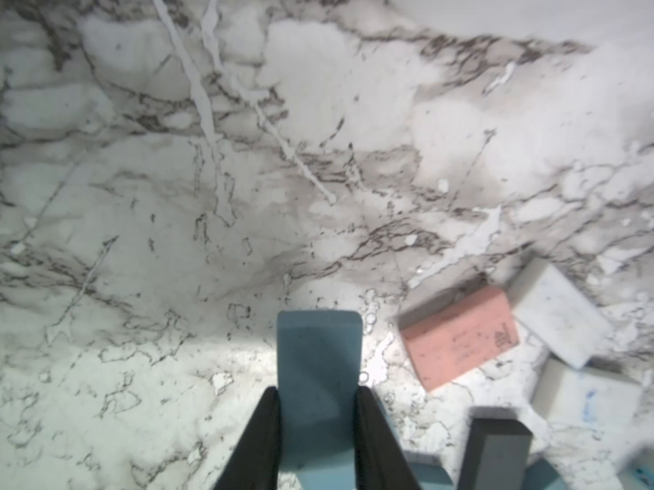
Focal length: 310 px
<question>Longest visible extent of the pink eraser?</question>
<answer>4 centimetres</answer>
